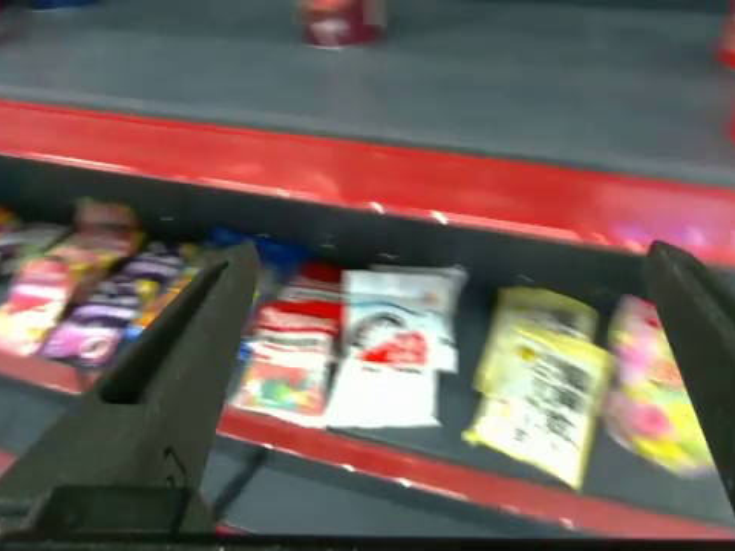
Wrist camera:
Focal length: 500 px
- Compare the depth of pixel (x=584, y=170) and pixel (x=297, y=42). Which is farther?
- Pixel (x=297, y=42) is further.
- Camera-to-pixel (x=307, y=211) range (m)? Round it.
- Its depth is about 0.81m.
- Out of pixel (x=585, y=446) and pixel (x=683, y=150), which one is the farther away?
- It would be pixel (x=585, y=446).
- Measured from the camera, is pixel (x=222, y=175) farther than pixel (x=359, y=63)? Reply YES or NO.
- NO
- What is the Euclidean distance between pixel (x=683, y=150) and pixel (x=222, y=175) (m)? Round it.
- approx 0.28m
